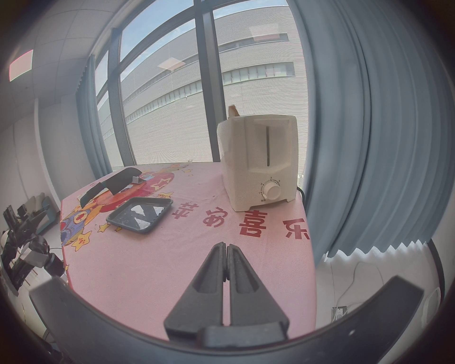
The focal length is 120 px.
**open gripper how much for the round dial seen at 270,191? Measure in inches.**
1.3

